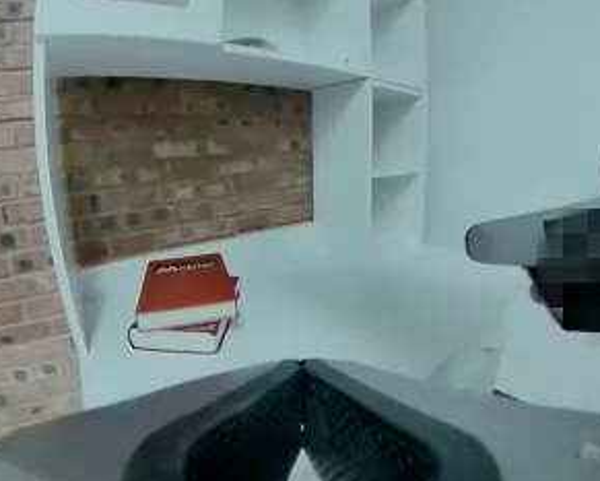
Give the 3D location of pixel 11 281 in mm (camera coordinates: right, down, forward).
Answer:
(-682, 120, 581)

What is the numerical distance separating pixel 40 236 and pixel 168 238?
323 millimetres

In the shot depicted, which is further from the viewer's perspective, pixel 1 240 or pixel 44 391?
pixel 44 391

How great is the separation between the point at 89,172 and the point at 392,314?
0.75 meters

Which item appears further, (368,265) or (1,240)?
(368,265)

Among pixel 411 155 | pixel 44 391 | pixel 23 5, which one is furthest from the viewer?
pixel 411 155

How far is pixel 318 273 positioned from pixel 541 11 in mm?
1126

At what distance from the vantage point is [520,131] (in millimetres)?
904

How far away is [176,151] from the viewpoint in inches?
29.81

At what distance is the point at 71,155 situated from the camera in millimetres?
603

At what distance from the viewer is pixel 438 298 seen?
2.202 feet

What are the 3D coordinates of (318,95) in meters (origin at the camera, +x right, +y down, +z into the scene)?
(0.058, -0.430, 0.863)

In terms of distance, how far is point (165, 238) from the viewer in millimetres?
802

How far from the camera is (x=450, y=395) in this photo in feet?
0.27

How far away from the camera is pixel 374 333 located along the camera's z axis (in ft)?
1.83

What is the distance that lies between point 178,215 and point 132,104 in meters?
0.32

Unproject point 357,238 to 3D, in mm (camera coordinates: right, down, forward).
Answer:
(164, -4, 877)

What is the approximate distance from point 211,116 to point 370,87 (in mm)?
434

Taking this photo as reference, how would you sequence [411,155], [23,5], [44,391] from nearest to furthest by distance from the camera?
[23,5]
[44,391]
[411,155]

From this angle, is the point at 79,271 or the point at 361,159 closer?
the point at 79,271

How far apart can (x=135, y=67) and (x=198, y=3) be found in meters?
0.21

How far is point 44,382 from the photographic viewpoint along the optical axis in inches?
26.36

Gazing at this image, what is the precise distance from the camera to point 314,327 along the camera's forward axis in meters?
0.58
